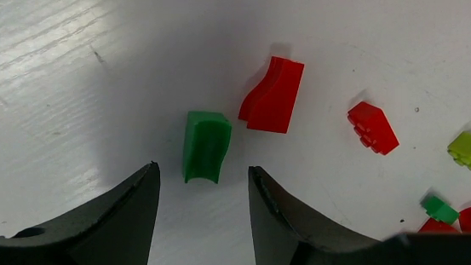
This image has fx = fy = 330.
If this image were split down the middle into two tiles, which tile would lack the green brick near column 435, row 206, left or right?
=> left
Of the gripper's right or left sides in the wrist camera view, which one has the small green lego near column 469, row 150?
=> right
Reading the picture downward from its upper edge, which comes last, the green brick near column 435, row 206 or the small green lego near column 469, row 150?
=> the green brick
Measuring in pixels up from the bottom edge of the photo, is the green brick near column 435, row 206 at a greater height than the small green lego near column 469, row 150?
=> no
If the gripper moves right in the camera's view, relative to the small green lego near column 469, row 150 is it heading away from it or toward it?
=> toward it
